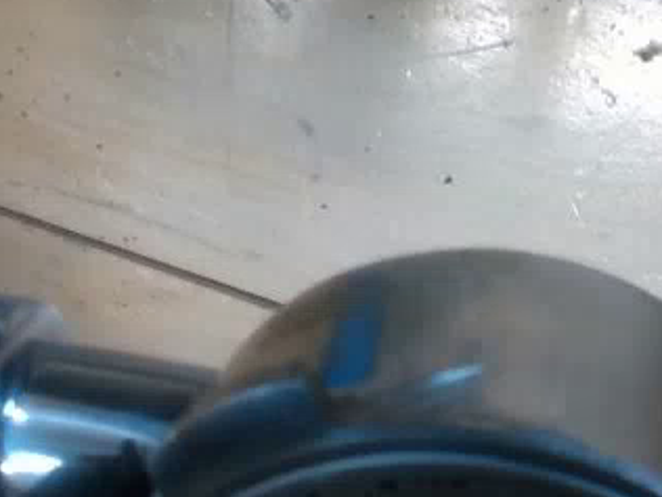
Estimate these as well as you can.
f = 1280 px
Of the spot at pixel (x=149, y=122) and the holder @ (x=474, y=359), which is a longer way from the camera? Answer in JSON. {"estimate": "spot at pixel (x=149, y=122)"}
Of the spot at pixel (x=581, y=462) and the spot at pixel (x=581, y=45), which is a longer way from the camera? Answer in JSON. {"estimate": "spot at pixel (x=581, y=45)"}
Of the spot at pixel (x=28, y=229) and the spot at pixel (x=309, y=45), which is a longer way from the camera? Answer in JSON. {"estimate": "spot at pixel (x=28, y=229)"}
